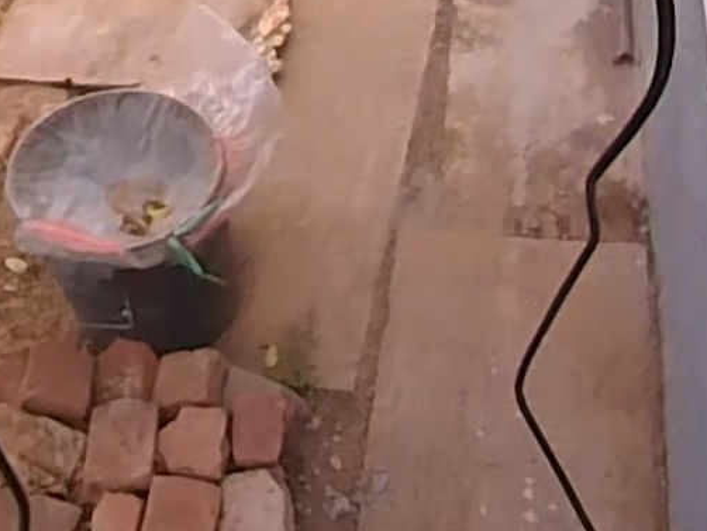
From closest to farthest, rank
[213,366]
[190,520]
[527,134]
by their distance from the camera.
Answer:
[190,520] < [213,366] < [527,134]

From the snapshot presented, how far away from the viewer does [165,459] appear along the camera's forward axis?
1.566m

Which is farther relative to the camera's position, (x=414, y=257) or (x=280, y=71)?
(x=280, y=71)

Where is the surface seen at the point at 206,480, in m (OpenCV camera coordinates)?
(-0.242, 0.355, 1.551)

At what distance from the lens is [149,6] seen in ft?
7.987

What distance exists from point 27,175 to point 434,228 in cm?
82.2

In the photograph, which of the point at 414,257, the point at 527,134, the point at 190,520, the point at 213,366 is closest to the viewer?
the point at 190,520

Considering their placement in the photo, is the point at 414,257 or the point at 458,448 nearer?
the point at 458,448

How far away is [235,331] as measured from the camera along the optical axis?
1873mm

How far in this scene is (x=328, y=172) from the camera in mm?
2152

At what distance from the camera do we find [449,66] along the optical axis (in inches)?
91.73

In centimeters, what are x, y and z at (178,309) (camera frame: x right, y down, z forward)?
(-33.2, 8.3, 179.6)

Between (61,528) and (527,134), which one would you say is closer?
(61,528)

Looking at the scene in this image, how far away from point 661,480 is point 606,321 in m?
0.327

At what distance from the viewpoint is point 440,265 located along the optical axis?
1.943 meters

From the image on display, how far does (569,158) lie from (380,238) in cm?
46.7

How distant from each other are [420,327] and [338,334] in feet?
0.531

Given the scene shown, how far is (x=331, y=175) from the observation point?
2.147 m

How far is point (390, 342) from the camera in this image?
6.093 ft

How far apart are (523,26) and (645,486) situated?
1239mm

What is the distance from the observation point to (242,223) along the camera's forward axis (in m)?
2.049

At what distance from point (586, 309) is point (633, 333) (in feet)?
0.319

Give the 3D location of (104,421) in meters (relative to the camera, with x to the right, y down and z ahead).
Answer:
(-0.426, 0.268, 1.615)
